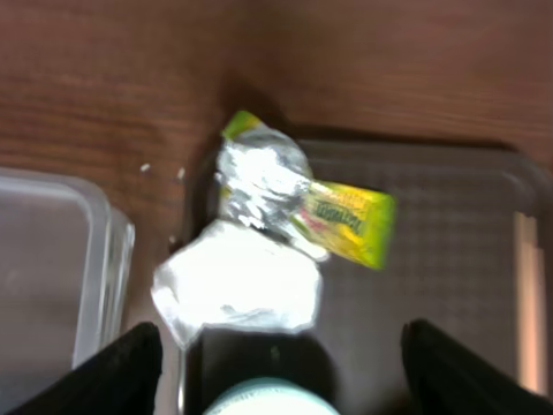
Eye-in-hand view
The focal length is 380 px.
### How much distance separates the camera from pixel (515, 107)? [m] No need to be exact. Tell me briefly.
About 0.32 meters.

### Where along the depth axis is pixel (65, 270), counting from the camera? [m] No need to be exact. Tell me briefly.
I'd estimate 0.26 meters.

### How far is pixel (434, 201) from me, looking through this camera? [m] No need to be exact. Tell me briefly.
About 0.30 meters from the camera.

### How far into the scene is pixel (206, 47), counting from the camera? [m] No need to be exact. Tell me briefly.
That's 0.29 meters.

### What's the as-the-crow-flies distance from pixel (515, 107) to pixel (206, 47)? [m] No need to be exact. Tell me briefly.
Estimated: 0.27 meters.

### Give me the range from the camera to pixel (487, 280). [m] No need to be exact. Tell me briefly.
Its depth is about 0.30 meters.

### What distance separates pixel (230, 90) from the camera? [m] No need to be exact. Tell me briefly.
It's about 0.29 meters away.

